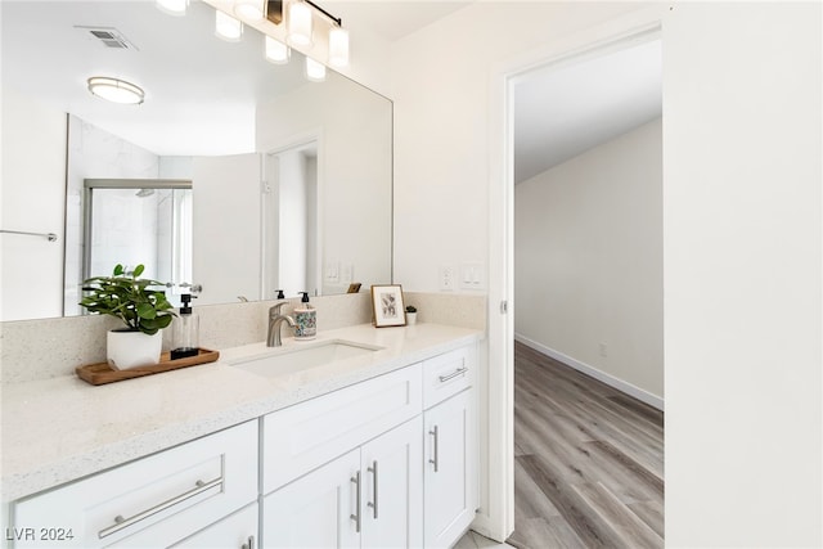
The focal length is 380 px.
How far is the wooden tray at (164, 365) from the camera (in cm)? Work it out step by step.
Edge pixels: (78, 377), (219, 354)
Real span ≈ 35.9 cm
Span in the image = √((219 − 78)² + (377 − 354)²) = 143 px
Depth = focal length × real span ÷ span in the image = 380 × 35.9 ÷ 143 = 95.4 cm
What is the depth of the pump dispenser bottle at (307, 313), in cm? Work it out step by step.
Edge pixels: (304, 292), (306, 339)
Real span ≈ 18.0 cm
Span in the image = √((306 − 304)² + (339 − 292)²) = 47 px
Depth = focal length × real span ÷ span in the image = 380 × 18.0 ÷ 47 = 145.5 cm
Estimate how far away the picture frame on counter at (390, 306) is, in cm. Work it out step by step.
Edge pixels: (388, 284), (388, 327)
Real span ≈ 20.1 cm
Span in the image = 327 − 284 = 43 px
Depth = focal length × real span ÷ span in the image = 380 × 20.1 ÷ 43 = 177.6 cm
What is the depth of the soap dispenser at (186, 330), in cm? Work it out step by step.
Edge pixels: (184, 293), (184, 358)
Real span ≈ 19.3 cm
Span in the image = 358 − 293 = 65 px
Depth = focal length × real span ÷ span in the image = 380 × 19.3 ÷ 65 = 112.8 cm
